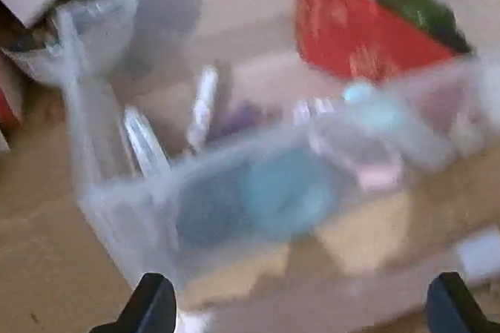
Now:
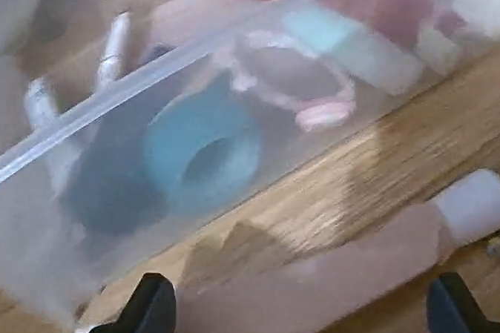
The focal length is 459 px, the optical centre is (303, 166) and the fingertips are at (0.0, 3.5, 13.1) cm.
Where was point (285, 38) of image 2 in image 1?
[352, 118]
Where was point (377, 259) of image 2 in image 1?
[413, 283]
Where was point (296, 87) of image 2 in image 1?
[356, 153]
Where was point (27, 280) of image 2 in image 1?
[138, 270]
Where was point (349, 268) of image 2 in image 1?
[383, 290]
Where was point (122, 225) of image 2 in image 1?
[220, 238]
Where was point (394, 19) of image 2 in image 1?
[434, 111]
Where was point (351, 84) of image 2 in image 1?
[398, 156]
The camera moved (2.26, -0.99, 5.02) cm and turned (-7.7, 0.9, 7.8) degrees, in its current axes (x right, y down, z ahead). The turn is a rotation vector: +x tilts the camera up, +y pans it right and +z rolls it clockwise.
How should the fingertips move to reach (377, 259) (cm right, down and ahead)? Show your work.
Match in image 1: (413, 283)
Lens distortion: too large to triangulate
Depth by eye ≈ 13.1 cm
Right of the camera = (x − centre x) × depth ÷ focal length = (377 − 303) × 13.1 ÷ 459 = 2.1 cm
Down from the camera = (y − centre y) × depth ÷ focal length = (259 − 166) × 13.1 ÷ 459 = 2.7 cm
From the fingertips = (right, down, depth) − fingertips = (2.1, 2.7, 13.1) − (0.0, 3.5, 13.1) = (2.1, -0.8, 0.0) cm
Would closing now pinch that exact spot? maybe
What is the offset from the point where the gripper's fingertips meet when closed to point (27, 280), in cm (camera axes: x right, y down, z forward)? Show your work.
Match in image 1: (138, 270)
Lens distortion: too large to triangulate
Depth by eye ≈ 11.9 cm
Right of the camera ≈ -8.4 cm
Down from the camera ≈ 3.5 cm
From the fingertips = (right, down, depth) − fingertips = (-8.4, 3.5, 11.9) − (0.0, 3.5, 13.1) = (-8.4, 0.0, -1.2) cm
Would closing now pinch that exact spot? no
